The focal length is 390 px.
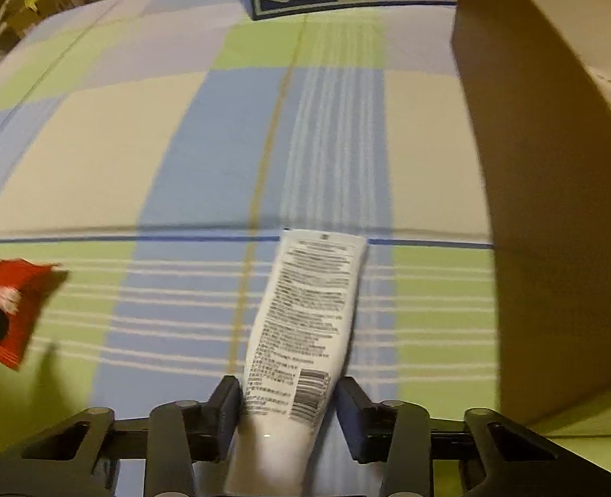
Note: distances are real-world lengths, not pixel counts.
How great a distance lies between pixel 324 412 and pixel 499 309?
0.11 metres

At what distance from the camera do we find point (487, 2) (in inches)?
8.12

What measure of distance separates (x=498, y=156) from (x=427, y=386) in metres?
0.13

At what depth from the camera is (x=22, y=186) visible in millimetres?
254

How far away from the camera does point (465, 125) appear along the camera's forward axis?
265 millimetres

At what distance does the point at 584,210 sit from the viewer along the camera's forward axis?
0.11 m

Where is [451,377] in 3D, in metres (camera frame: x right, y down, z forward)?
(0.067, 0.057, 0.168)

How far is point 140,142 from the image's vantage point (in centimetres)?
26.7

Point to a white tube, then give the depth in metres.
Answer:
(308, 317), 0.159 metres

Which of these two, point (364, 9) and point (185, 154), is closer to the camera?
point (185, 154)

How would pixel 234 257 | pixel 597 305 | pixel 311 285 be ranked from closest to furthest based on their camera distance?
pixel 597 305
pixel 311 285
pixel 234 257

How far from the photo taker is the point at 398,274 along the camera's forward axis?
20.0 centimetres

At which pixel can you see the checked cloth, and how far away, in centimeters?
(75,162), 26.2 centimeters

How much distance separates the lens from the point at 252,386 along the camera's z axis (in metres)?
0.14

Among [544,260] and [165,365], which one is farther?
[165,365]

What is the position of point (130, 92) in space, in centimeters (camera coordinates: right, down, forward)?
(-14.9, -13.9, 30.8)

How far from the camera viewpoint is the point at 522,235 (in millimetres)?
164

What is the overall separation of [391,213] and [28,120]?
1.120 feet

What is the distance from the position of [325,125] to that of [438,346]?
0.537ft
